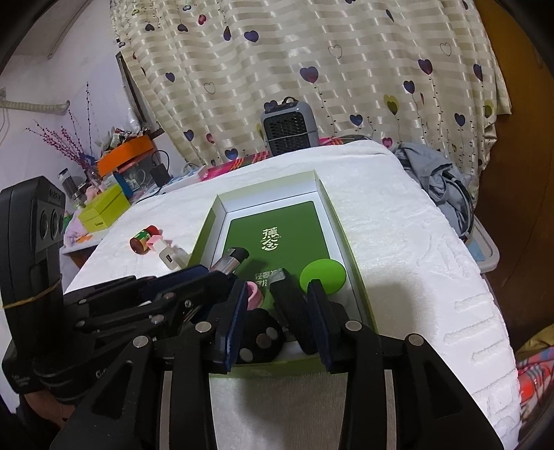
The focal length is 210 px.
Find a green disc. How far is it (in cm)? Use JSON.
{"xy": [329, 271], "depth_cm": 14.4}
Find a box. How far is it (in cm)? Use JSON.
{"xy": [301, 199], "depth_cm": 29.1}
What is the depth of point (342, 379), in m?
0.108
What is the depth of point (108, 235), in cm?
46.1
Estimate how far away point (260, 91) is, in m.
0.578
